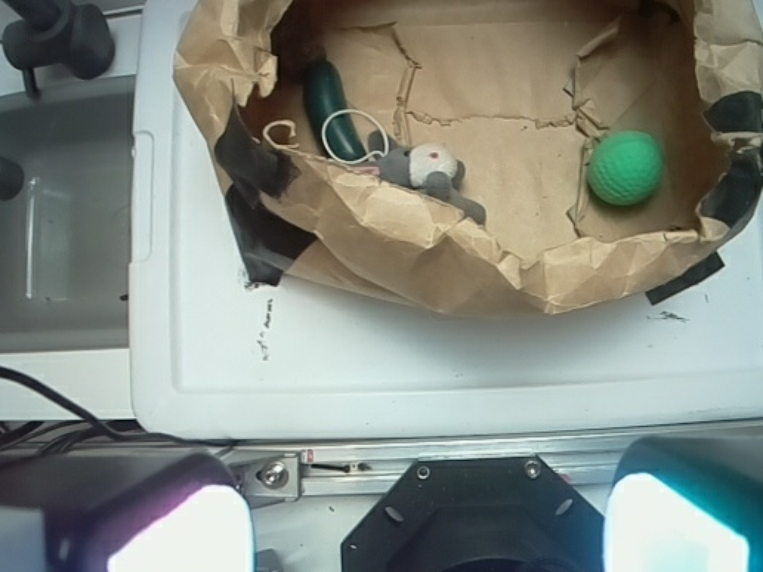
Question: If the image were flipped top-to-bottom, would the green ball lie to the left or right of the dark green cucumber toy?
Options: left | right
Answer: right

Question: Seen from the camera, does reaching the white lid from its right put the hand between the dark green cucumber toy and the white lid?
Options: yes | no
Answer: no

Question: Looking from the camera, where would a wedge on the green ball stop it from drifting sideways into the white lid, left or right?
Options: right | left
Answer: left

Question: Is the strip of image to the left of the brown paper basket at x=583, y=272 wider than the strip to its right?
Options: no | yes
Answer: yes

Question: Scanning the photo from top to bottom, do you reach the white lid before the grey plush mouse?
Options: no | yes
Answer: no

